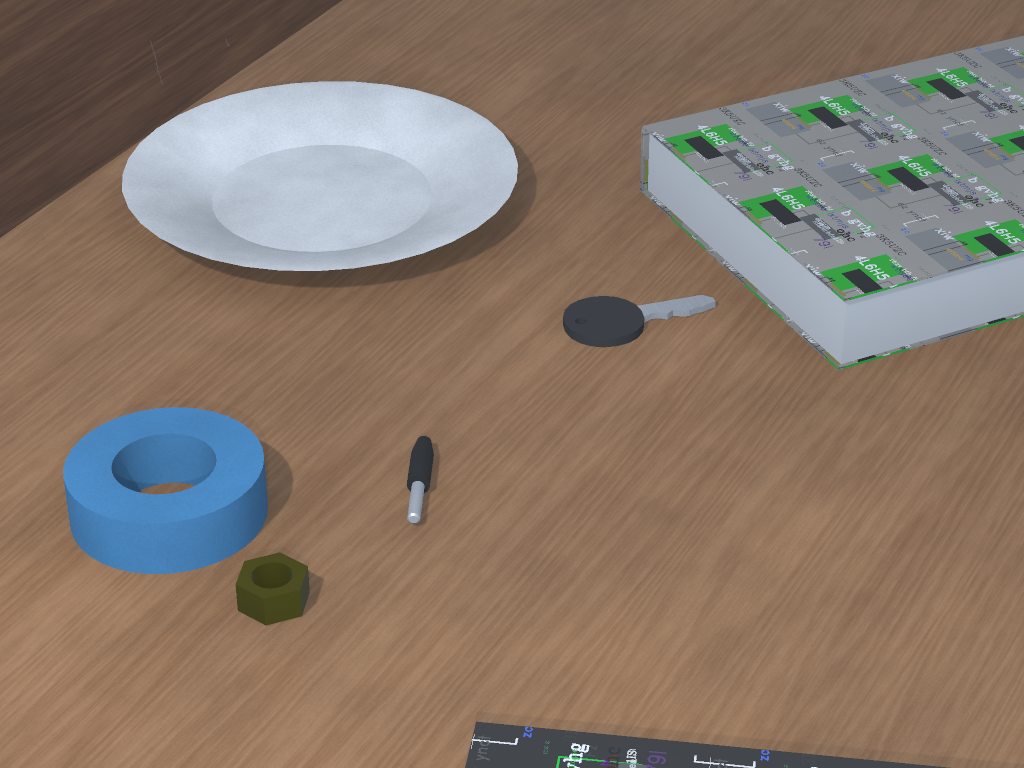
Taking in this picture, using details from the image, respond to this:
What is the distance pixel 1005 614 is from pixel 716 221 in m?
0.221

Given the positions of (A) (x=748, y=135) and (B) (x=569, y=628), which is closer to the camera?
(B) (x=569, y=628)

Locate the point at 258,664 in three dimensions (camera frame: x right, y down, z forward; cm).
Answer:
(-7.2, 8.0, 67.4)

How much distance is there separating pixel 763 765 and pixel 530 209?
325 mm

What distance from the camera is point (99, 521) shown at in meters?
0.704

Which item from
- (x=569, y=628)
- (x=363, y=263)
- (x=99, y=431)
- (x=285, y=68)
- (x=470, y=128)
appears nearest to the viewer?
(x=569, y=628)

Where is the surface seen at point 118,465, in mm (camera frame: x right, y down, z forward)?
(-122, 25, 731)

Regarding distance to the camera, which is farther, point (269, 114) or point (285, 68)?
point (285, 68)

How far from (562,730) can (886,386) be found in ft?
0.709

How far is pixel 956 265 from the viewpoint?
80.2 cm

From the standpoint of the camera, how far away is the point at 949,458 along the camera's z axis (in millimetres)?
757

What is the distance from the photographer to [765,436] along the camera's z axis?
30.22 inches

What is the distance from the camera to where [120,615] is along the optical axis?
69.3 centimetres

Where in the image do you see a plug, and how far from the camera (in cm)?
(419, 476), 73.8 cm

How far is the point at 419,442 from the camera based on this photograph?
2.474ft

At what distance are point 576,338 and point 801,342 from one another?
0.078m

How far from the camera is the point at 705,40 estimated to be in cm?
101.5

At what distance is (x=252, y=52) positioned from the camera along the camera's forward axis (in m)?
1.329
